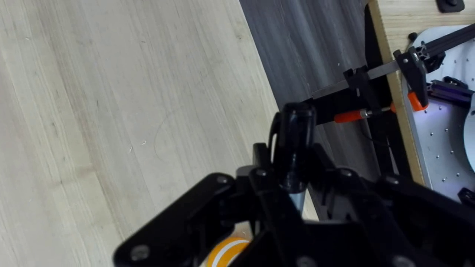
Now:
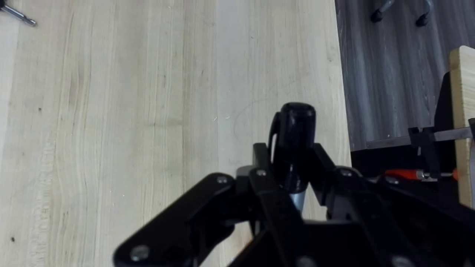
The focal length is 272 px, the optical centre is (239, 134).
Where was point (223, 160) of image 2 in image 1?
[154, 188]
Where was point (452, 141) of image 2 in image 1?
[384, 76]
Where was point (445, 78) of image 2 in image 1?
[366, 13]
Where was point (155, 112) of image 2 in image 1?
[57, 168]
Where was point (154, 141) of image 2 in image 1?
[69, 199]
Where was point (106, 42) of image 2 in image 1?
out of view
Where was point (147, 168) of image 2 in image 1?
[72, 232]
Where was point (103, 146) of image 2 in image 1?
[9, 229]
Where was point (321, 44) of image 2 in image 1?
[225, 23]
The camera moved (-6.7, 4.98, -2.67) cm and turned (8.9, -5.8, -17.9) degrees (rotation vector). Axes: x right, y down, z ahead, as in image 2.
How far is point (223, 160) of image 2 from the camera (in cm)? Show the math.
Same point in image 1: (154, 188)
Lens distortion: small
Without the rotation = (154, 188) rotated by (-8.9, 5.8, 17.9) degrees = (162, 205)
Parallax in x = 162 - 223 = -61 px
Pixels from centre = 162 - 239 = -77 px
Depth = (focal length × move right - pixels from centre × move ahead) / parallax = (272 × (-6.7) - (-77) × (-2.67)) / (-61) = (-1822.4 - 205.59) / (-61) = -2027.99 / (-61) = 33.2 cm
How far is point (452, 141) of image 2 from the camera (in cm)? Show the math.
Same point in image 1: (384, 76)
Lens distortion: small
Without the rotation = (384, 76) rotated by (-8.9, 5.8, 17.9) degrees = (425, 170)
Parallax in y = 170 - 141 = 29 px
Pixels from centre = 170 - 134 = 36 px
Depth = (focal length × move down - pixels from centre × move ahead) / parallax = (272 × 4.98 - 36 × (-2.67)) / 29 = (1354.56 - (-96.12)) / 29 = 1450.68 / 29 = 50.0 cm
